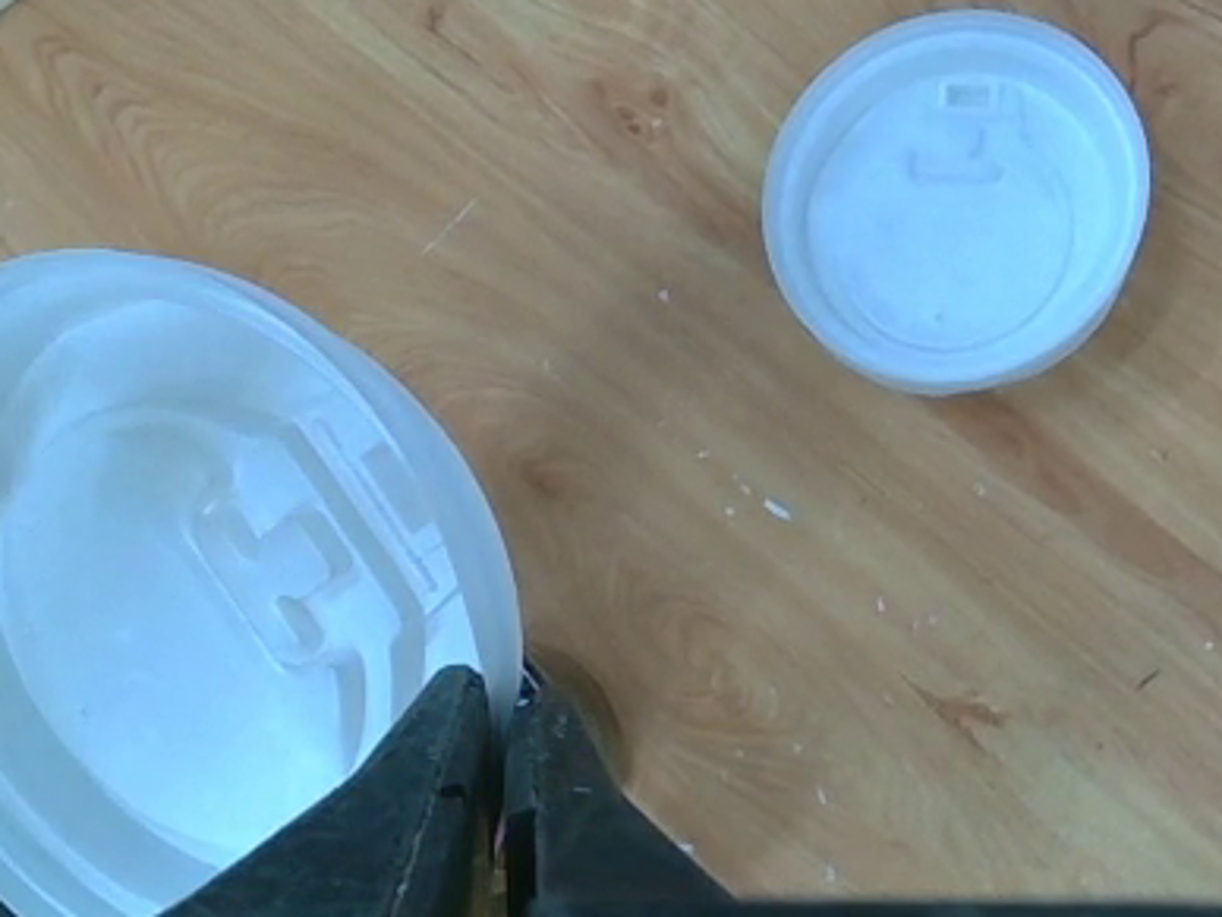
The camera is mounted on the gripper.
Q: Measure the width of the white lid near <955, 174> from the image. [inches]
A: Approx. 3.6 in
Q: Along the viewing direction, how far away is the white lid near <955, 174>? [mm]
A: Approx. 340 mm
